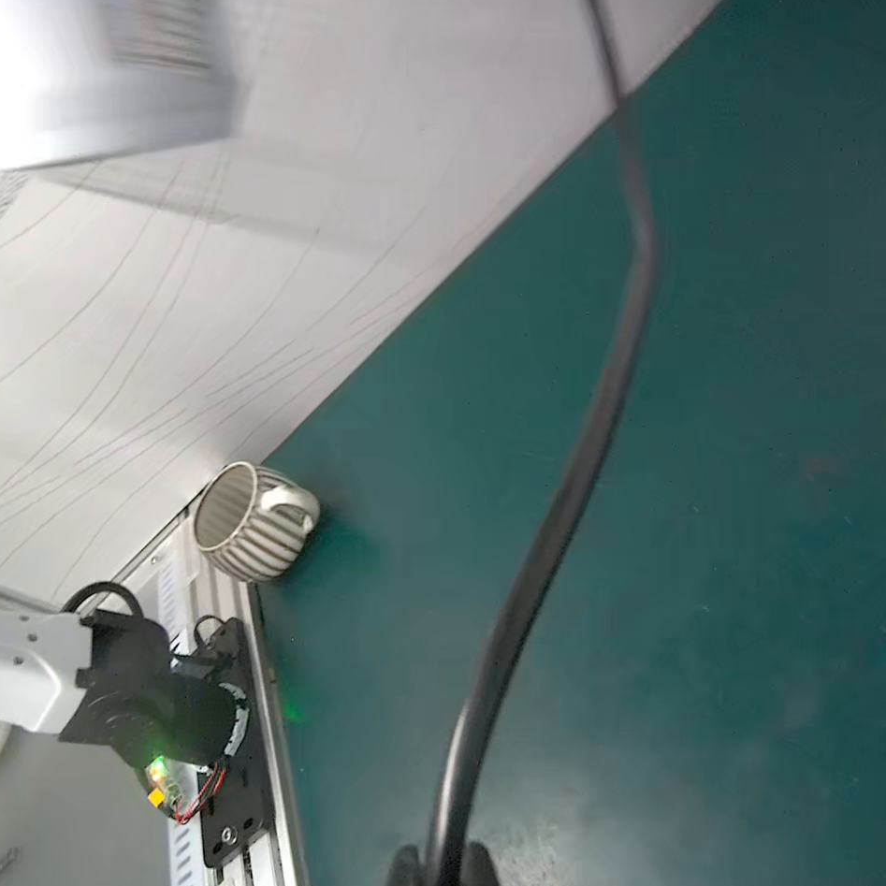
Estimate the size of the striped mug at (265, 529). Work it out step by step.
True span ≈ 11.3 cm
Edges: (202, 495), (301, 549)
Span in the image = √((301 - 202)² + (549 - 495)²) = 113 px
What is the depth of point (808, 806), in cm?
29.8
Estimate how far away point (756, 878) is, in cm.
29.8
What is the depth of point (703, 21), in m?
0.607
